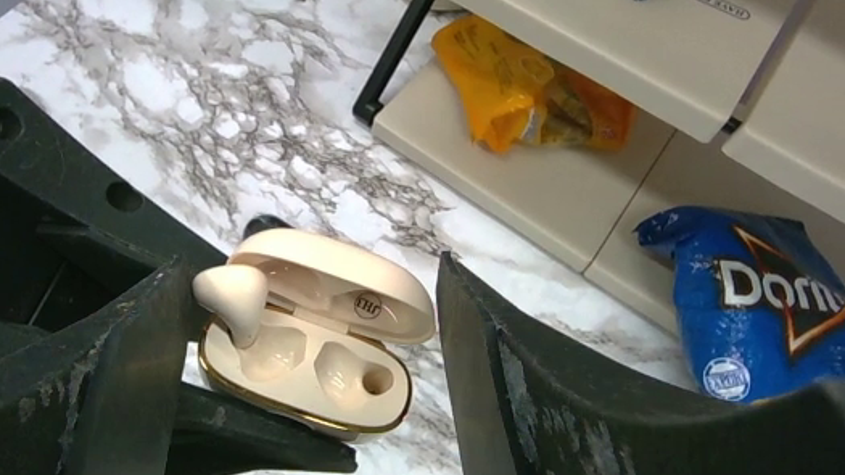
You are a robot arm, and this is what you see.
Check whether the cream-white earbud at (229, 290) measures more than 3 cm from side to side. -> no
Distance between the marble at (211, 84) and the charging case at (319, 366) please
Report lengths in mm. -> 526
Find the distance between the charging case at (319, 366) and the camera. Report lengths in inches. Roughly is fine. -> 6
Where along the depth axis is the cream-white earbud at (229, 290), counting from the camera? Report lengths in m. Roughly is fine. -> 0.15
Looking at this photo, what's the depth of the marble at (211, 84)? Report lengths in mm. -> 641
